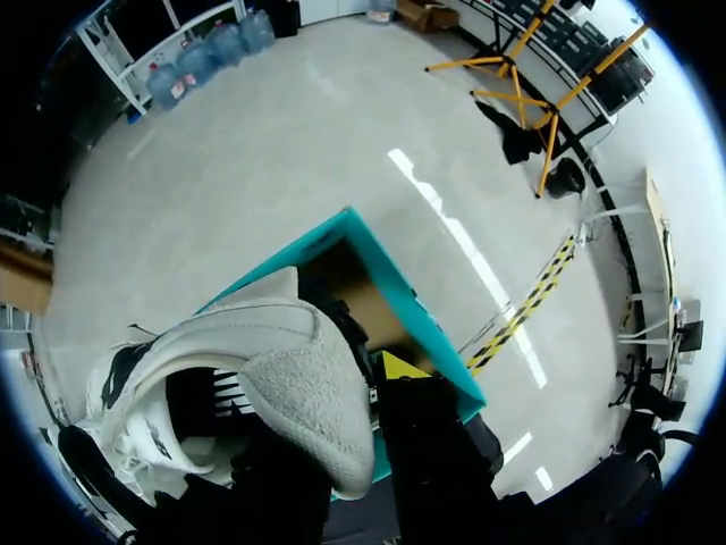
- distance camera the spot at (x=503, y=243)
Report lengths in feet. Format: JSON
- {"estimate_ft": 4.1}
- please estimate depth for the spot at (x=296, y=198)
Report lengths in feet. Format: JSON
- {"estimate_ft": 3.9}
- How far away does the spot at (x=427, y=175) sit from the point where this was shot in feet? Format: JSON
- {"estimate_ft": 4.2}
